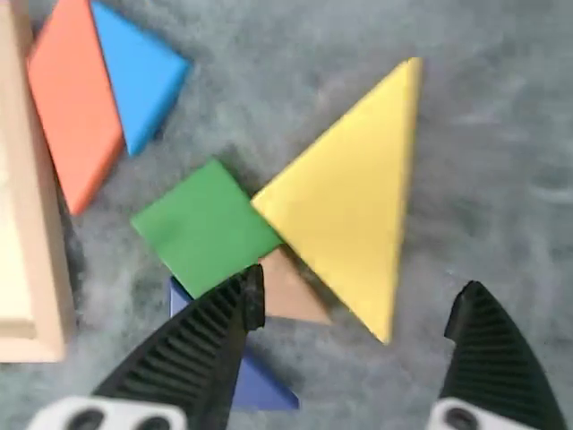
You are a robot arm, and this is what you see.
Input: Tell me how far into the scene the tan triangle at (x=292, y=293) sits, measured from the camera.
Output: 13.8 cm
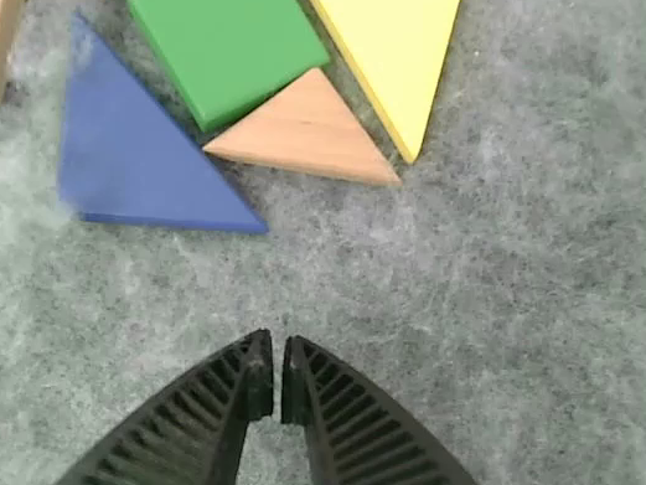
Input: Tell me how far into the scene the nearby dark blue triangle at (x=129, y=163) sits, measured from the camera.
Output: 12.7 cm
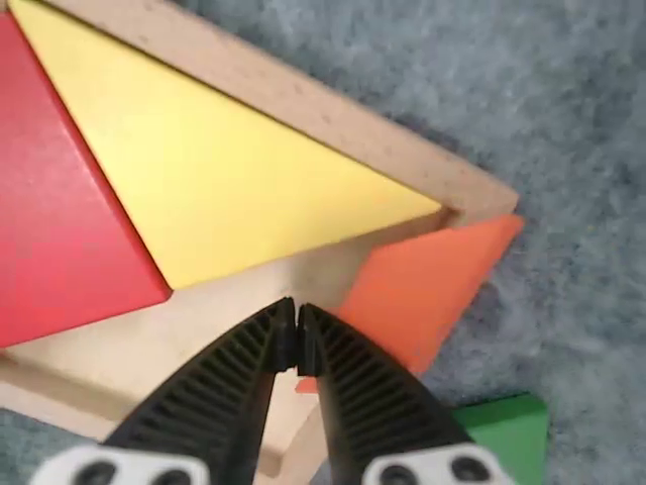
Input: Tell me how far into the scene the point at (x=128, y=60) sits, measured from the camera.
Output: 9.0 cm
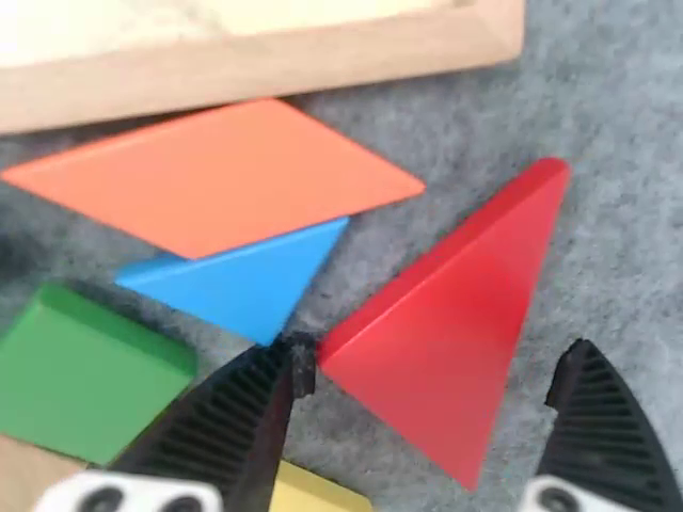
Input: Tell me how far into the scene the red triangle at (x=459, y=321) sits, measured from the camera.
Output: 11.2 cm
